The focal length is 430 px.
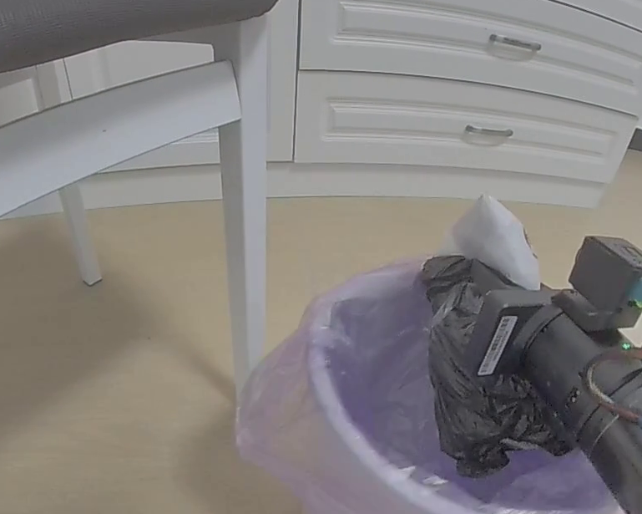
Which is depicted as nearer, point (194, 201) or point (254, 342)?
point (254, 342)

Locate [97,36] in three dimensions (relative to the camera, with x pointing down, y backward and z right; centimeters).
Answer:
(-9.8, -16.5, -9.0)

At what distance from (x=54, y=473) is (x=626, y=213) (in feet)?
4.625

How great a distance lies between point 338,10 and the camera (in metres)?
0.708

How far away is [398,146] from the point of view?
2.925 feet

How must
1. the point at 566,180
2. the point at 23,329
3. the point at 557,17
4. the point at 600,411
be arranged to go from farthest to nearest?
the point at 566,180
the point at 557,17
the point at 23,329
the point at 600,411

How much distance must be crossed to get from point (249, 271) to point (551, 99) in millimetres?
816

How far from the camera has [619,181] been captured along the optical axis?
1.301 m

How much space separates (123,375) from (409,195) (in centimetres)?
71.0

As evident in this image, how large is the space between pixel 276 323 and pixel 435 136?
0.522 meters

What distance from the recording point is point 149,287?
2.158 ft

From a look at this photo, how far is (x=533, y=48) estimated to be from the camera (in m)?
0.788

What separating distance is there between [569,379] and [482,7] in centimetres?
76.2

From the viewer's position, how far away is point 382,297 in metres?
0.320

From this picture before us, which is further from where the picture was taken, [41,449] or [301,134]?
[301,134]

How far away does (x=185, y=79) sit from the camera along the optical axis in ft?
0.799

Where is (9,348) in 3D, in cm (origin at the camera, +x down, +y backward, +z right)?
(11.7, -52.6, -45.6)

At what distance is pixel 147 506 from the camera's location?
376 mm

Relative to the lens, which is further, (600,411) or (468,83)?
(468,83)

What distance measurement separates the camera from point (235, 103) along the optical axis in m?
0.278

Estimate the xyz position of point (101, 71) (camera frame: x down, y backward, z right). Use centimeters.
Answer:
(-33.9, -68.7, -36.5)

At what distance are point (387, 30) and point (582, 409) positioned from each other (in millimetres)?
725

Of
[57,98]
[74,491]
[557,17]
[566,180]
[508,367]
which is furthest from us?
[566,180]
